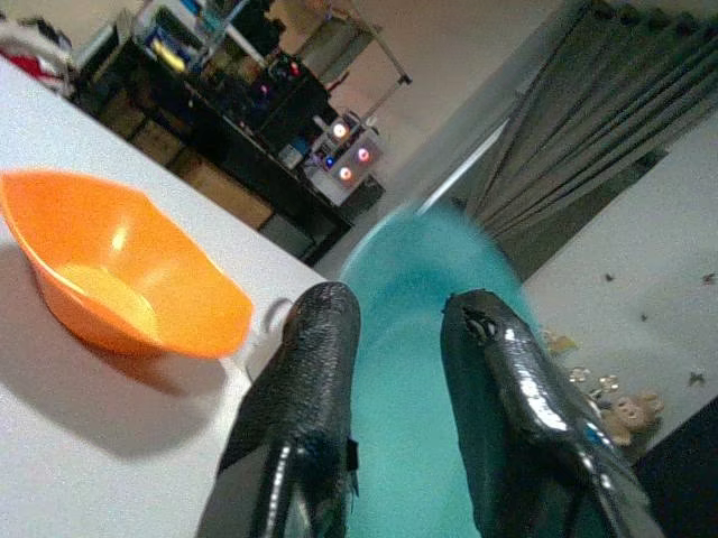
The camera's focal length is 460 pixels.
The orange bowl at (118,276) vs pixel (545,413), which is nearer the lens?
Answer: pixel (545,413)
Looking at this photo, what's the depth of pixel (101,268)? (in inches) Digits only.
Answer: 14.2
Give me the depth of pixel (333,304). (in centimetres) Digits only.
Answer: 8.4
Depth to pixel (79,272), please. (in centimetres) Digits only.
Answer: 33.4
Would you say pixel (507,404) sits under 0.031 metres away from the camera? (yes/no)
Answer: No
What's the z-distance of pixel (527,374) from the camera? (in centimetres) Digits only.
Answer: 6.6
